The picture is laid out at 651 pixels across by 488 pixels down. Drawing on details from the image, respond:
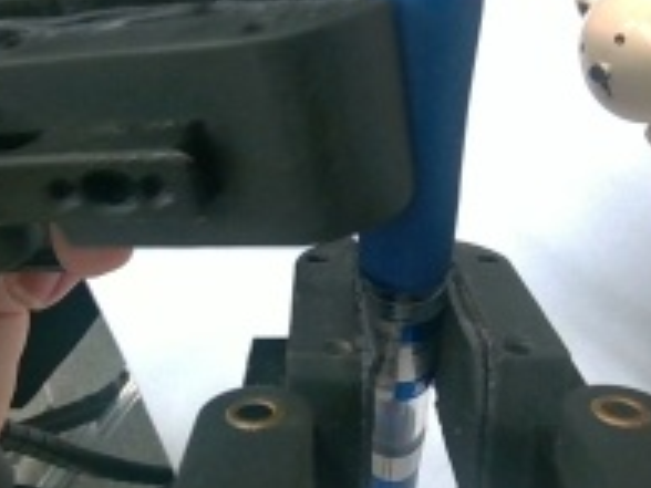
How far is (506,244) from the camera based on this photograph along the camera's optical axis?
23.7 cm

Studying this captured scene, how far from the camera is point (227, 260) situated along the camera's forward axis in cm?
34.1

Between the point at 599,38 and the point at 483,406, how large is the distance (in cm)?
6.6

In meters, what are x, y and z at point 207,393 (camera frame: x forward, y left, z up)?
(0.311, 0.051, -0.065)

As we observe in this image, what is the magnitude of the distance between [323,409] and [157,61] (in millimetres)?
46

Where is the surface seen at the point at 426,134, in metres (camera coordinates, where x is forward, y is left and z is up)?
(0.074, -0.010, 0.011)

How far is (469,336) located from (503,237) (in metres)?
0.153

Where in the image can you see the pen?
(423, 161)

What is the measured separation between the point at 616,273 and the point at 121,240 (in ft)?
0.575

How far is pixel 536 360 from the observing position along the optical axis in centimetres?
8.7

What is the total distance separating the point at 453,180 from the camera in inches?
3.19

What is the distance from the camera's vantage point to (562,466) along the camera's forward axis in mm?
80

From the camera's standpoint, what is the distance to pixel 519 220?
0.237 meters

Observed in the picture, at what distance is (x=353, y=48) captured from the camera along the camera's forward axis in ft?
0.172

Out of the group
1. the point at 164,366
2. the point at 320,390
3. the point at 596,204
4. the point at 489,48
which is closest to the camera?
the point at 320,390

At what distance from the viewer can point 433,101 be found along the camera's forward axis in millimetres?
69

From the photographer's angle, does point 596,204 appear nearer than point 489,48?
Yes

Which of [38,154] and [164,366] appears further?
[164,366]
